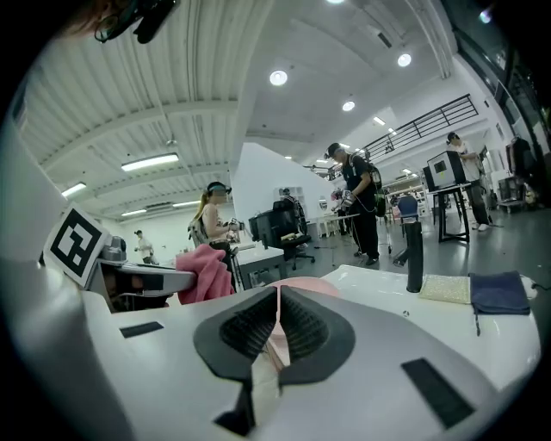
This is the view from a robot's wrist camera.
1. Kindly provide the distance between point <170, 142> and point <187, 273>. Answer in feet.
Around 8.1ft.
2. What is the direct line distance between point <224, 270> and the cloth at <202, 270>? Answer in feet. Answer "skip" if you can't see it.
Close to 0.1ft.
